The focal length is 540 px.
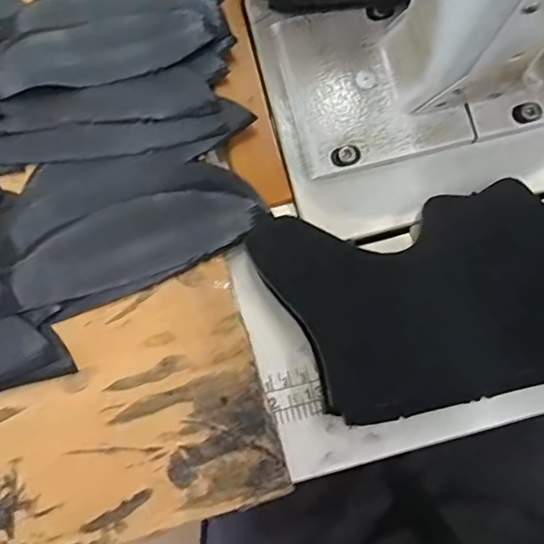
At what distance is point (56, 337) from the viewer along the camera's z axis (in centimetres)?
30.5

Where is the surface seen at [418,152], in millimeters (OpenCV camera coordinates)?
(86, -71, 309)

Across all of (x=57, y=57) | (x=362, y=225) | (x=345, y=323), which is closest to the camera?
(x=345, y=323)

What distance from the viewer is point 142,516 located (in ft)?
0.92

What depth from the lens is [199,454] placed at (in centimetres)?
28.4

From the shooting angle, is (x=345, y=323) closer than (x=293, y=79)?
Yes

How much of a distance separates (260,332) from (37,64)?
0.22 m

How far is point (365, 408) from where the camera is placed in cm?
27.9

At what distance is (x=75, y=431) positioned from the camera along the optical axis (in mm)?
292

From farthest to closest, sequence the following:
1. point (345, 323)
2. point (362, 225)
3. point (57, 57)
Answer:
point (57, 57) > point (362, 225) > point (345, 323)

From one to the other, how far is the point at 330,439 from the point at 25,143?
0.25 metres

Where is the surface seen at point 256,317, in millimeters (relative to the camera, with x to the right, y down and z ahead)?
(-8, 25, 309)

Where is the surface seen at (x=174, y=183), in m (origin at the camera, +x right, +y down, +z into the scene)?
(-0.056, -0.052, 0.319)

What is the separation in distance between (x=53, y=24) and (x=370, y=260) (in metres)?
0.25

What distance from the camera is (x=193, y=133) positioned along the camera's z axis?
0.32 metres

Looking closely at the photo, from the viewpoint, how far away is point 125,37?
0.34 meters

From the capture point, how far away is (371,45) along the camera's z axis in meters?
0.31

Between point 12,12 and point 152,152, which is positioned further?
point 12,12

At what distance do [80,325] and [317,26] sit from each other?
220mm

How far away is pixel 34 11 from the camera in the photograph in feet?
1.18

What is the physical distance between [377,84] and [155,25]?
14.3 centimetres

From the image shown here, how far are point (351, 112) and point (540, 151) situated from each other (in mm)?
117
